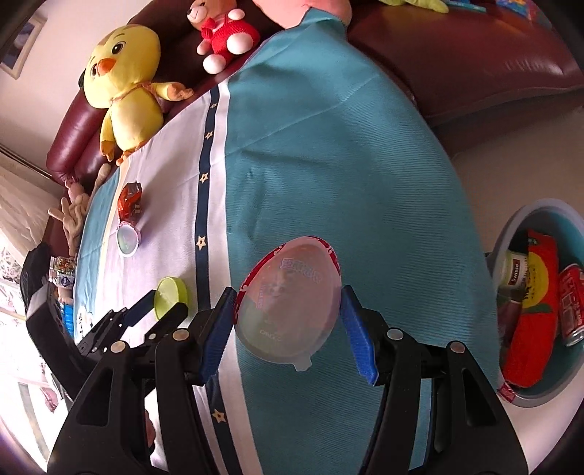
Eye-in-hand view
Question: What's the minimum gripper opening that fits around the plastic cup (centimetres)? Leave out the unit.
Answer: 5.3

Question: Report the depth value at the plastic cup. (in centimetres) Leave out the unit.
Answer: 11.0

